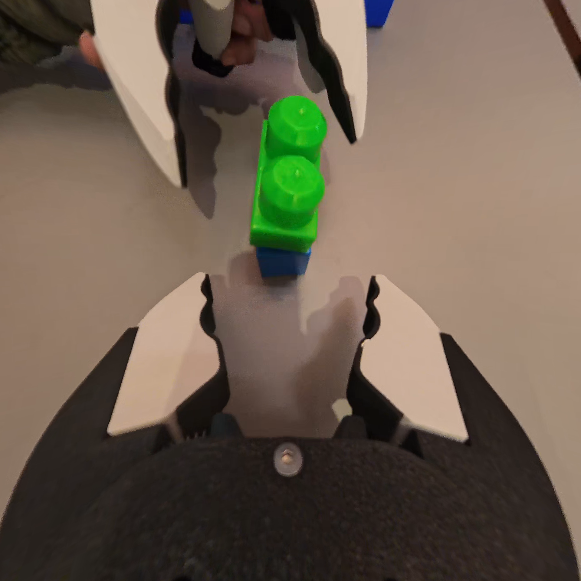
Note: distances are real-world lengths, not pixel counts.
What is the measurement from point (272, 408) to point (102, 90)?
0.959 feet

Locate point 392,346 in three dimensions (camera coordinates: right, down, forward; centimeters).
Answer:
(3.4, 1.9, 8.1)

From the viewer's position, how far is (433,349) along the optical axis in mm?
80

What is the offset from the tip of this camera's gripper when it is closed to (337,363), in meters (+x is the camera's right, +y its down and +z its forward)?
(0.031, 0.057, 0.016)

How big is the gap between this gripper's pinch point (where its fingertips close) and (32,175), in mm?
216

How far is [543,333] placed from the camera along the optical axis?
0.17m

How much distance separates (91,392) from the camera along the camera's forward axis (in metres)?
0.07

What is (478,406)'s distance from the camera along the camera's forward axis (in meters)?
0.06

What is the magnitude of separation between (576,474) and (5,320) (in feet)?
1.22

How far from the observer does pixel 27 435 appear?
0.470 ft

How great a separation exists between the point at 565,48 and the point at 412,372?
1.277 feet

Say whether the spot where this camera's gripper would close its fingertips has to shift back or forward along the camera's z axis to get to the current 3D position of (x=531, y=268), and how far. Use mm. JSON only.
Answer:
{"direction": "forward", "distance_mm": 37}

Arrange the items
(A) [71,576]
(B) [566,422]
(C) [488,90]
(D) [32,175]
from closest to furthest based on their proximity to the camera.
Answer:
1. (A) [71,576]
2. (B) [566,422]
3. (D) [32,175]
4. (C) [488,90]

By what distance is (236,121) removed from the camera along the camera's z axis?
0.20 m

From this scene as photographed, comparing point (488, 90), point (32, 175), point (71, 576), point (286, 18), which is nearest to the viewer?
point (71, 576)

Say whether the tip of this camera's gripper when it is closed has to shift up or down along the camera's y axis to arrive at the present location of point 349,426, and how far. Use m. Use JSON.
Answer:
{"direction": "down", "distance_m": 0.042}

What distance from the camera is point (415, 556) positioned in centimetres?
3.8

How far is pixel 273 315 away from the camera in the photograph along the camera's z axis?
0.17m

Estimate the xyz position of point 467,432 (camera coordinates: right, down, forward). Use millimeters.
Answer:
(42, 34, 58)

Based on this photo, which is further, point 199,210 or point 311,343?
point 199,210

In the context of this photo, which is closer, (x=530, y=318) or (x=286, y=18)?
(x=286, y=18)

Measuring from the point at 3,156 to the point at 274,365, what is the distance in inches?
10.36

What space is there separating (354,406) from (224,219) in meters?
0.16

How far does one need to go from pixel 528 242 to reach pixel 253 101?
25.0 centimetres

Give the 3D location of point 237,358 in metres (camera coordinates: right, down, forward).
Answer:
(-0.035, 0.044, 0.159)

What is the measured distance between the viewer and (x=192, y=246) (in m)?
0.18
